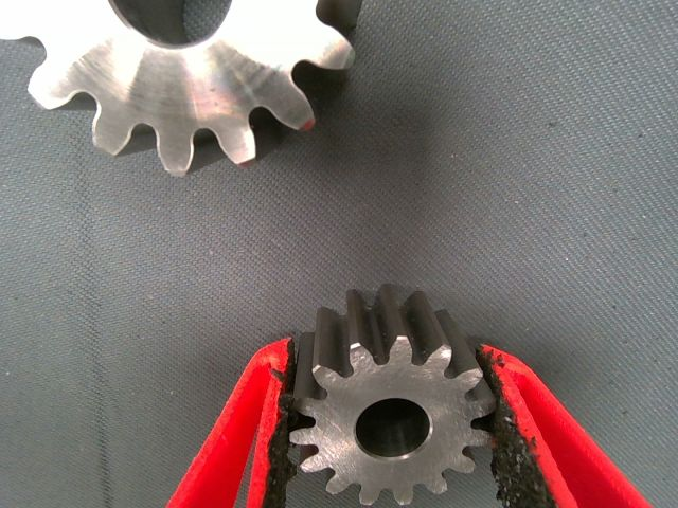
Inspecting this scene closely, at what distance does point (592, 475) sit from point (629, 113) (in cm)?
7.4

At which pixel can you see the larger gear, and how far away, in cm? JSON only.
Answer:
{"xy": [192, 79], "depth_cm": 5.7}

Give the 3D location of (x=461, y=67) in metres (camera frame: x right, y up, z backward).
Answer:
(0.024, 0.040, -0.086)

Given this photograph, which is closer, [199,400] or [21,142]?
[21,142]

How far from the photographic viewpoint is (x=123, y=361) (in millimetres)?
104

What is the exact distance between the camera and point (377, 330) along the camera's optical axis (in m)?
0.085

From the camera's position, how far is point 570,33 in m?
0.085

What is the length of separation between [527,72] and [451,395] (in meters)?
0.068

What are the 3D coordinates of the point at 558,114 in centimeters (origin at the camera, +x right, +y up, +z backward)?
(4.6, 3.1, -8.9)

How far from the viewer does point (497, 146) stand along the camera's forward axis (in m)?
0.091

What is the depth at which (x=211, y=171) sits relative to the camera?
0.296ft

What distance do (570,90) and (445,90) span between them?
2.7cm

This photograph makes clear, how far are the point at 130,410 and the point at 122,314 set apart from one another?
2.8 centimetres

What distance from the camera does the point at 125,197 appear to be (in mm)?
91

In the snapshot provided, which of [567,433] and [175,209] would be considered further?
[175,209]

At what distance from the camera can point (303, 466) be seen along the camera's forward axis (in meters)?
0.081

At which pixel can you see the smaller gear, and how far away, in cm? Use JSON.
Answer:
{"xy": [394, 424], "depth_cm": 8.6}

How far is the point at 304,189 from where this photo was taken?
0.092 metres
